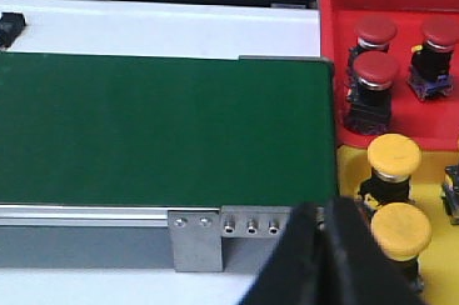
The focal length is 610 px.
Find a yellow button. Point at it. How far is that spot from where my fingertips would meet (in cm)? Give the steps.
Where the fingertips would meet: pixel (335, 249), depth ≈ 11.7 cm
Yellow button: pixel (400, 225), depth ≈ 38.2 cm
Forward = object depth - fingertip depth = 38.2 - 11.7 = 26.5 cm
Right of the fingertips ≈ 4.7 cm
Down from the fingertips ≈ 5.8 cm
Straight-line distance = √(forward² + right² + down²) = √(26.5² + 4.7² + 5.8²) = 27.5 cm
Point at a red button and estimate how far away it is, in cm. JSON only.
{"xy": [442, 31], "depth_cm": 53.5}
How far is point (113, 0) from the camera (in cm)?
67.1
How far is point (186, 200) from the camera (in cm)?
39.5
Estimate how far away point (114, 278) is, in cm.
42.7
